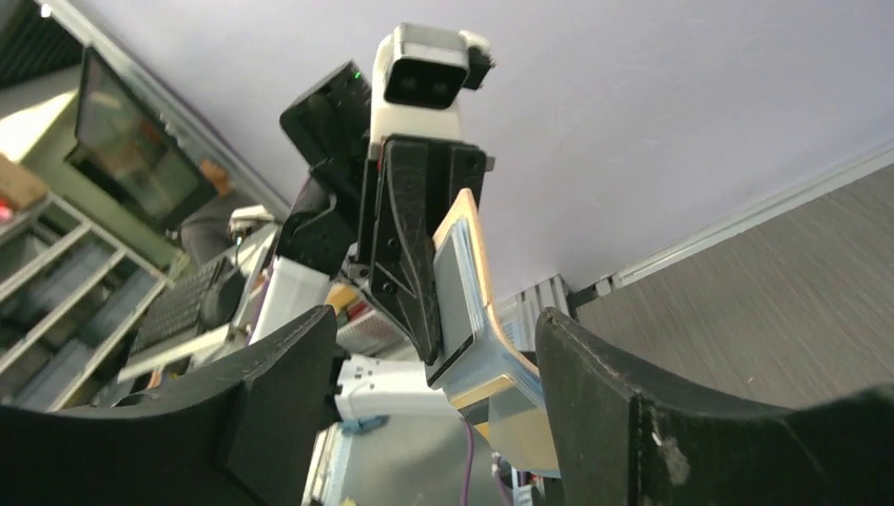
After a 2 cm push forward along its pointing axis, is the end effector still shy of the gold card at (480, 389)?
[a] No [b] Yes
a
remaining end effector advance to the dark grey card at (453, 295)?
[a] 1.4 cm [b] 0.7 cm [c] 4.6 cm [d] 2.5 cm
c
Determine the left-right offset of the dark grey card at (453, 295) from the fingertips.
0.9 cm right.
